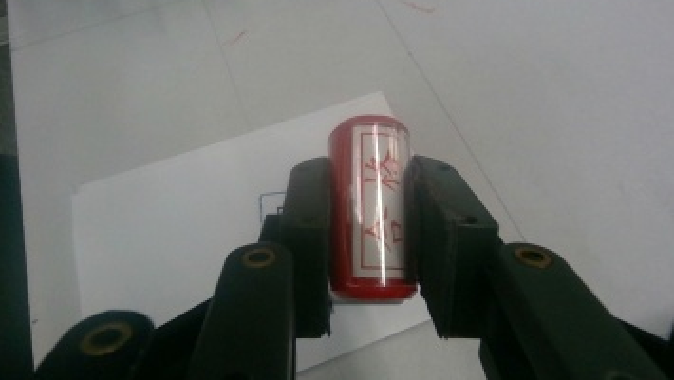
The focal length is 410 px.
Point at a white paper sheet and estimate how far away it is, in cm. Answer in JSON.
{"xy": [164, 217], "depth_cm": 17.8}
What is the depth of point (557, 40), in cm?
21.9
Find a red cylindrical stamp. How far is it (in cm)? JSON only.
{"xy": [369, 141], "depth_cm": 9.6}
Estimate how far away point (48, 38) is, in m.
0.223
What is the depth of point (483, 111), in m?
0.201
